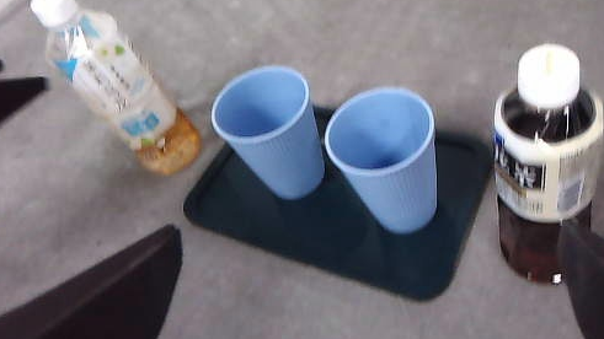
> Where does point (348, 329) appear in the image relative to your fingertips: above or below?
below
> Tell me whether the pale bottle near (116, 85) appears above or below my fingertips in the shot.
above
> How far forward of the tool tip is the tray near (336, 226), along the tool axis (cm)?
30.9 cm
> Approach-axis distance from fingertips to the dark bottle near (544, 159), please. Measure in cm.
16.6 cm
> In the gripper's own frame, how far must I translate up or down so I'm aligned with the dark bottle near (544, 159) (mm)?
63 mm down
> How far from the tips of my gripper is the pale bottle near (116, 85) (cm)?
41.6 cm
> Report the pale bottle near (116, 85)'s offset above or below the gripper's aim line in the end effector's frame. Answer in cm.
8.2 cm down
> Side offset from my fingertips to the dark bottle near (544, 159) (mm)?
94 mm to the right
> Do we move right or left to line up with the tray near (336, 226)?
left
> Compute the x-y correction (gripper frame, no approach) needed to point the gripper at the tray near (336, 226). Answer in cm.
3.0 cm to the left / 20.0 cm down
